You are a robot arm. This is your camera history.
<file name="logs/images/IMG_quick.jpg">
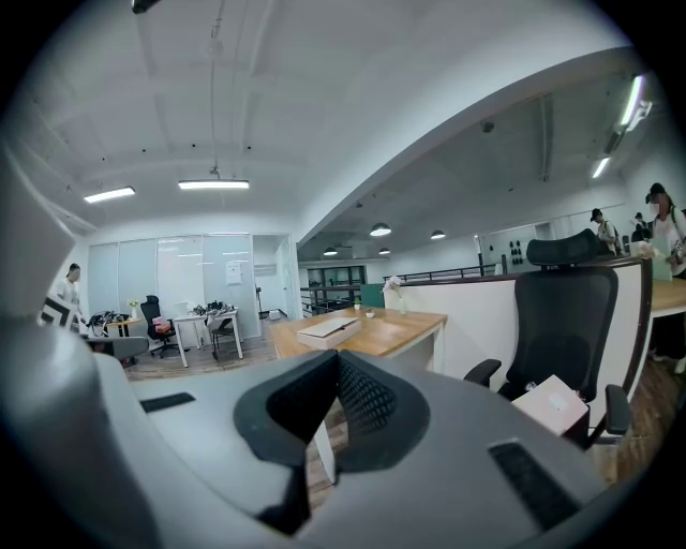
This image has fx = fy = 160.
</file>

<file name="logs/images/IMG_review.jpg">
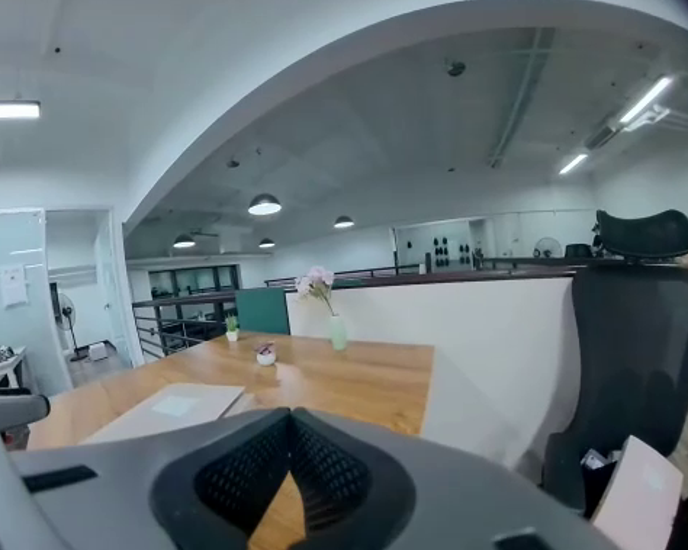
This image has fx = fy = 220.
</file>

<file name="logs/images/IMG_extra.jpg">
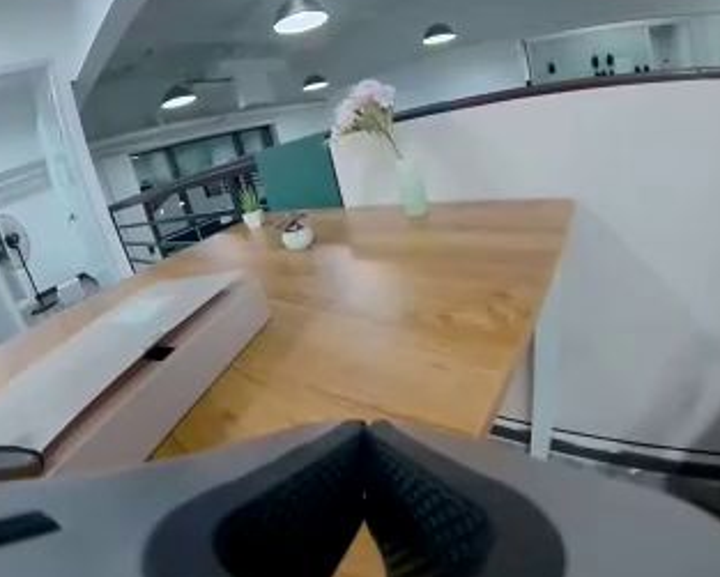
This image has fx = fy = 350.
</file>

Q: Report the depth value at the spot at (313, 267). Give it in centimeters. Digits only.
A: 59
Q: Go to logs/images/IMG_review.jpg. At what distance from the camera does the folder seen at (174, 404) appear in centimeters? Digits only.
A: 29
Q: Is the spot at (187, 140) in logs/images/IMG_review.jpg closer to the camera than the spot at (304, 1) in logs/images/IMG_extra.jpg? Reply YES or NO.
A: YES
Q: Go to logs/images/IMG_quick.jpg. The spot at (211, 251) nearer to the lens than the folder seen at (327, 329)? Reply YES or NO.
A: NO
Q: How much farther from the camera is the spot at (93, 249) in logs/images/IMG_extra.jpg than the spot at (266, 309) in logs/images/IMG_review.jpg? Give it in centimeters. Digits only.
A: 198
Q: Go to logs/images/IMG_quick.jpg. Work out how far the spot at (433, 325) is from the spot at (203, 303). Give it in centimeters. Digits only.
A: 397
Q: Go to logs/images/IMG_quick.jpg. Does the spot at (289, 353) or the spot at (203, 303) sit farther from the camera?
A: spot at (203, 303)
